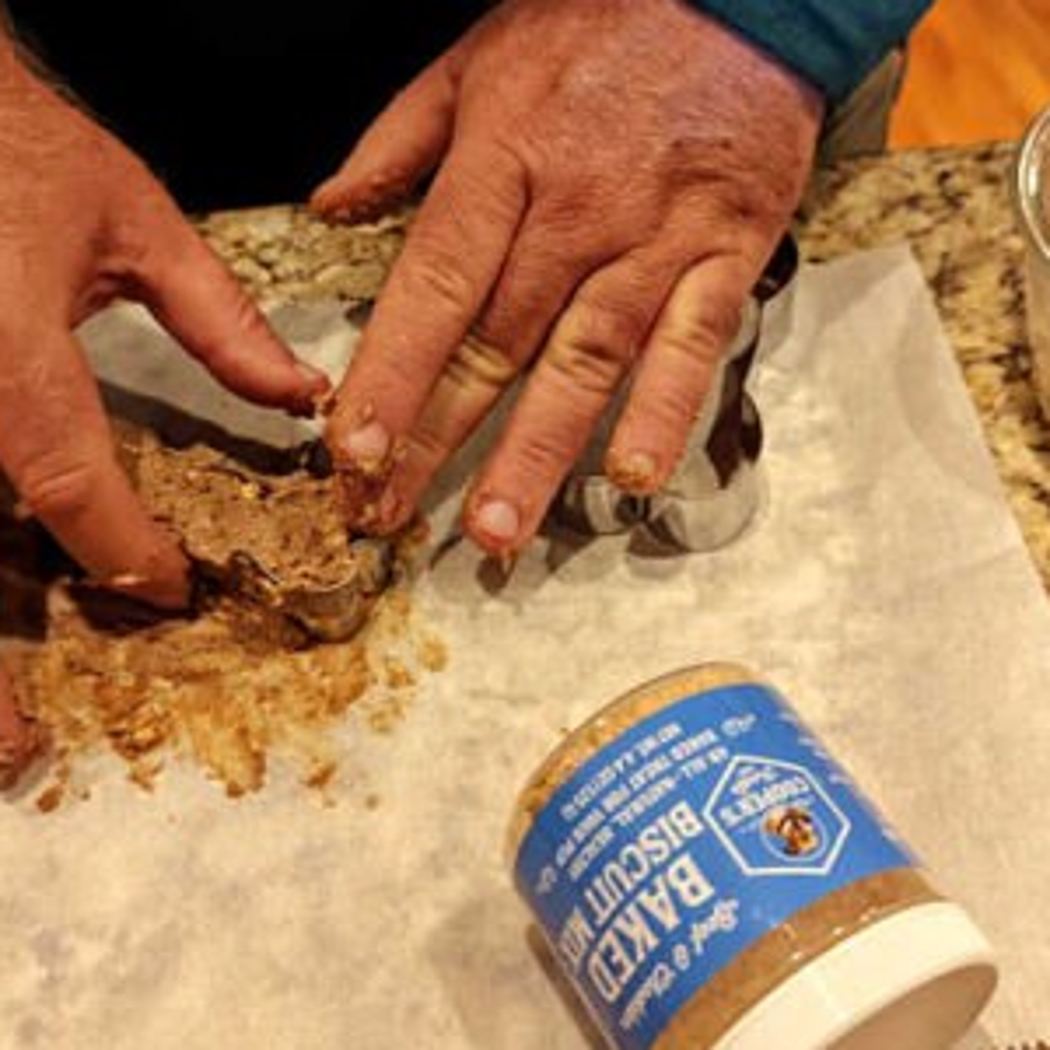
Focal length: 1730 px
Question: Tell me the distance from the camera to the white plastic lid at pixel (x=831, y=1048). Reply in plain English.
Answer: The range from the camera to the white plastic lid at pixel (x=831, y=1048) is 0.307 meters.

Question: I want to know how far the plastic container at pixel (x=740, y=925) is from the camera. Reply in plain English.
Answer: The distance from the camera to the plastic container at pixel (x=740, y=925) is 0.310 meters.

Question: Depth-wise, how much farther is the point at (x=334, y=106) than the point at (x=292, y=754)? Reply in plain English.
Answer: How much farther the point at (x=334, y=106) is than the point at (x=292, y=754) from the camera: 0.172 meters.

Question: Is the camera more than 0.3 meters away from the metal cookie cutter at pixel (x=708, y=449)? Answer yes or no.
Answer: Yes.

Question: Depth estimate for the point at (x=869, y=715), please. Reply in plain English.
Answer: The camera depth at the point at (x=869, y=715) is 0.389 meters.

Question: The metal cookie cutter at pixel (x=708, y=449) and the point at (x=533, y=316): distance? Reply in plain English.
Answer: The segment joining the metal cookie cutter at pixel (x=708, y=449) and the point at (x=533, y=316) has a length of 0.055 meters.

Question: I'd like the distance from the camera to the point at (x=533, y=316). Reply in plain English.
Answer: The camera's distance to the point at (x=533, y=316) comes out to 0.411 meters.

